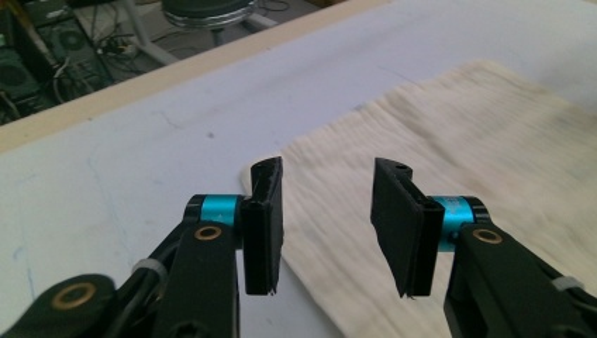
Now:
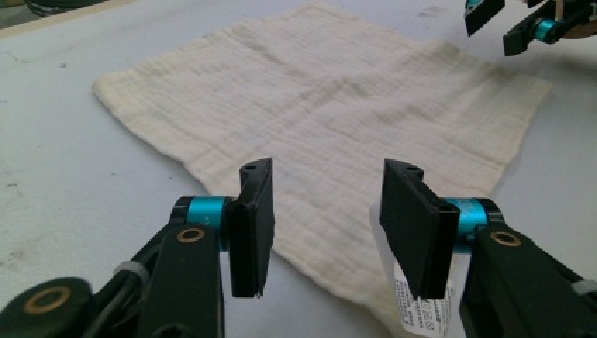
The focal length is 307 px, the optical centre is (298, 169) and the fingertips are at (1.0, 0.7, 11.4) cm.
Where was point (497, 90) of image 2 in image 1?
out of view
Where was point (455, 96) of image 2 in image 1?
out of view
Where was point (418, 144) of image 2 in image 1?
out of view
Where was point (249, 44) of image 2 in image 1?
[411, 125]
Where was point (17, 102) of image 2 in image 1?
[171, 181]
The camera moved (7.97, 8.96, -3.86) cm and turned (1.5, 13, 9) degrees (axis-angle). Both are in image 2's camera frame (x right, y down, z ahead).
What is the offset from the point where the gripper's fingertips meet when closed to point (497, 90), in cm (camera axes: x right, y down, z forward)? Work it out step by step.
In image 1: out of view, so can't triangulate
Estimated depth ≈ 28.2 cm
Right of the camera ≈ 18.5 cm
Down from the camera ≈ -7.3 cm
From the fingertips = (right, down, depth) - fingertips = (18.5, -7.3, 28.2) - (1.0, 0.7, 11.4) = (17.5, -8.0, 16.8) cm
Would the fingertips close on that exact spot? no
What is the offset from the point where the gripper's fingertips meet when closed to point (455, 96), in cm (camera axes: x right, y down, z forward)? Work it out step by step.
In image 1: out of view, so can't triangulate
Estimated depth ≈ 27.3 cm
Right of the camera = (x - centre x) * depth / focal length = (455 - 298) * 27.3 / 307 = 14.0 cm
Down from the camera = (y - centre y) * depth / focal length = (96 - 169) * 27.3 / 307 = -6.5 cm
From the fingertips = (right, down, depth) - fingertips = (14.0, -6.5, 27.3) - (1.0, 0.7, 11.4) = (13.0, -7.2, 15.9) cm
Would the fingertips close on that exact spot? no
